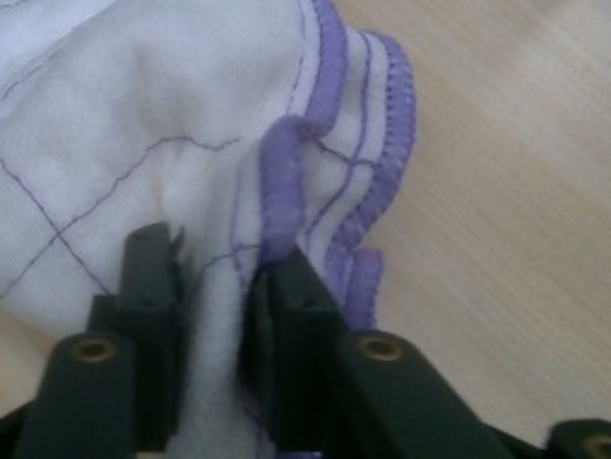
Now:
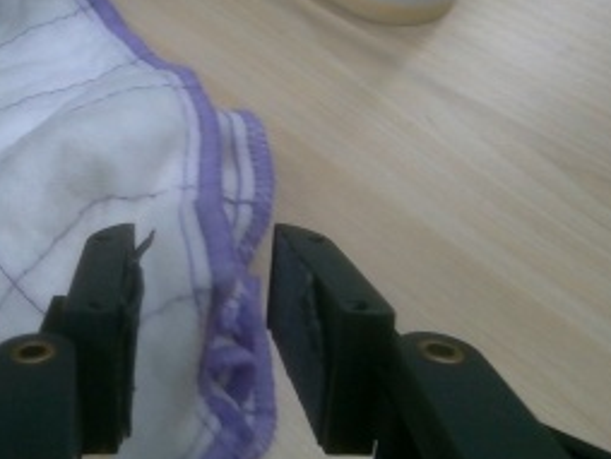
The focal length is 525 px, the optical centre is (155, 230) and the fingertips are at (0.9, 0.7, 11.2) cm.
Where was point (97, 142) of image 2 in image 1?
[182, 52]
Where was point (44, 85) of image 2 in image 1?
out of view
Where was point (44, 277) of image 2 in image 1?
[100, 229]
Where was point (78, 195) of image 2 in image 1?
[148, 127]
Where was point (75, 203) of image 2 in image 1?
[144, 136]
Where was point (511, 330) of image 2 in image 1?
out of view
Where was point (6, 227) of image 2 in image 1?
[53, 154]
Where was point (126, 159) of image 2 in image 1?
[217, 85]
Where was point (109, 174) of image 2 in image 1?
[192, 105]
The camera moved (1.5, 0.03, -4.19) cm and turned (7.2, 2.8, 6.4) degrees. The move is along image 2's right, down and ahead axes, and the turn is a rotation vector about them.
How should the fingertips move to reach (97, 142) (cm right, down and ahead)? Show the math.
Match in image 1: (182, 52)
Lens distortion: small
Corrected for the turn = (182, 52) rotated by (-7.2, -2.8, -6.4) degrees = (140, 122)
Disparity in x = 140 - 97 = 43 px
Pixels from centre = 140 - 155 = -15 px
Depth = (focal length * move right - pixels from centre * move ahead) / disparity = (525 * 1.5 - (-15) * (-4.19)) / 43 = (787.5 - 62.85) / 43 = 724.65 / 43 = 16.9 cm
Right of the camera = (x - centre x) * depth / focal length = (97 - 155) * 16.9 / 525 = -1.9 cm
Down from the camera = (y - centre y) * depth / focal length = (142 - 230) * 16.9 / 525 = -2.8 cm
From the fingertips = (right, down, depth) - fingertips = (-1.9, -2.8, 16.9) - (0.9, 0.7, 11.2) = (-2.8, -3.5, 5.7) cm
Between the fingers? no
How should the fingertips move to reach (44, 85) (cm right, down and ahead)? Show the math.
Match in image 1: out of view, so can't triangulate
Depth by eye ~ 22.2 cm
Right of the camera = (x - centre x) * depth / focal length = (44 - 155) * 22.2 / 525 = -4.7 cm
Down from the camera = (y - centre y) * depth / focal length = (85 - 230) * 22.2 / 525 = -6.1 cm
From the fingertips = (right, down, depth) - fingertips = (-4.7, -6.1, 22.2) - (0.9, 0.7, 11.2) = (-5.6, -6.8, 11.0) cm
Between the fingers? no
